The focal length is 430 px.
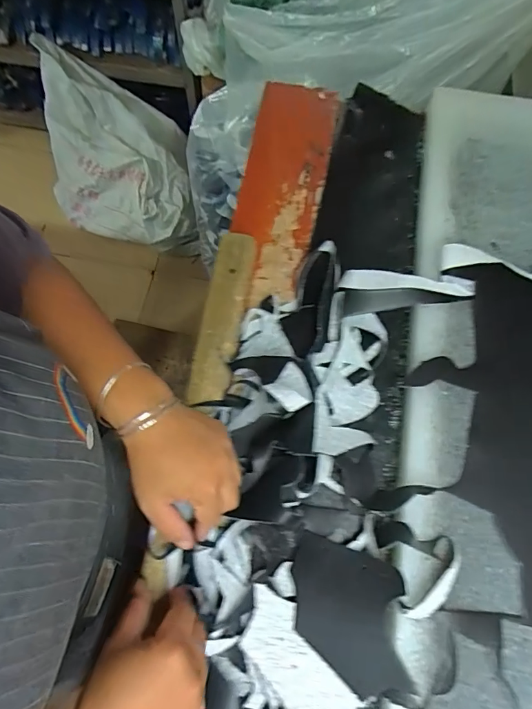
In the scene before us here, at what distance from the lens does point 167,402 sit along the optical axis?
36.7 centimetres

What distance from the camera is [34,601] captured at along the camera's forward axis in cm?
23.6

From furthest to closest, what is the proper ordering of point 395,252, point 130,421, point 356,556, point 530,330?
1. point 395,252
2. point 530,330
3. point 356,556
4. point 130,421

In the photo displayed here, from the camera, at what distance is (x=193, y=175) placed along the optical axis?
93.3cm

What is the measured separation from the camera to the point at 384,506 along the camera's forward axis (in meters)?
0.43

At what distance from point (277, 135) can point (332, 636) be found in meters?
0.60

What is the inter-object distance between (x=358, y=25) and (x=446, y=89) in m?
0.18

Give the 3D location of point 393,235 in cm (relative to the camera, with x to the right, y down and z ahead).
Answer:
(17.3, -16.1, 58.5)

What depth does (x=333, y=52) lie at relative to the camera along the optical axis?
2.172ft

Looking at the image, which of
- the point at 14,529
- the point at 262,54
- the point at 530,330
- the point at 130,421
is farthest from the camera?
the point at 262,54

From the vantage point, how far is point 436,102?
24.45 inches

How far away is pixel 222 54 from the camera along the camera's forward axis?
3.373 feet

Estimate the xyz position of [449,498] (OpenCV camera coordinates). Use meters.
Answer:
(0.181, 0.142, 0.426)

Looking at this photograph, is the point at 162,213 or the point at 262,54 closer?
the point at 262,54

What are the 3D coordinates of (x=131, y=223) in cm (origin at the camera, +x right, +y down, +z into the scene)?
(-44.2, -43.3, 142.7)

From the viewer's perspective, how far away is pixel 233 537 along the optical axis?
411 millimetres

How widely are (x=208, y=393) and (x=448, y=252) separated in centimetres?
32.1

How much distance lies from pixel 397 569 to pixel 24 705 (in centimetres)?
30.4

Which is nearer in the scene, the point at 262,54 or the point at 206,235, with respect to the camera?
the point at 262,54

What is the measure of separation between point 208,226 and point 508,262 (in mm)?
677

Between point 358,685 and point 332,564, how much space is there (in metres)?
0.10

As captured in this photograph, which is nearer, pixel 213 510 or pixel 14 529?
pixel 14 529

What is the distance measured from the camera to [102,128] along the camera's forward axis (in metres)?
1.35
